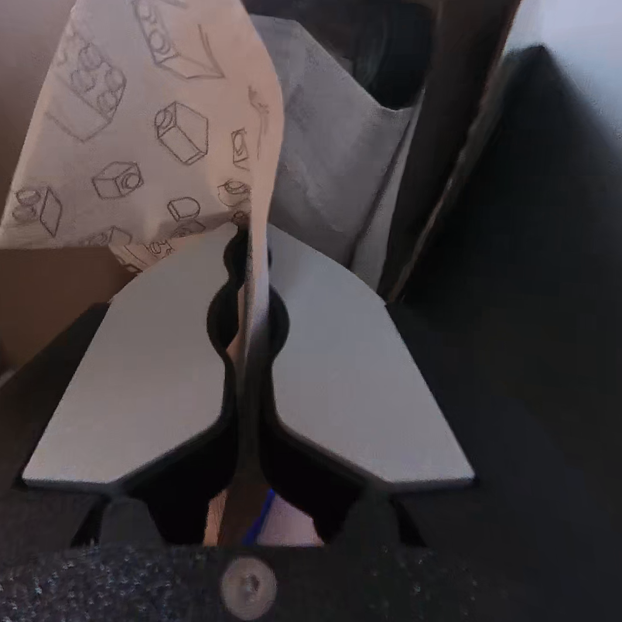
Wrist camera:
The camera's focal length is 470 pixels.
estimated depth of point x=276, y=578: 5 cm
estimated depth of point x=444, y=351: 9 cm
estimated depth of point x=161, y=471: 7 cm
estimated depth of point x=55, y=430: 7 cm
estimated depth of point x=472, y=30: 14 cm
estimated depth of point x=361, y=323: 9 cm
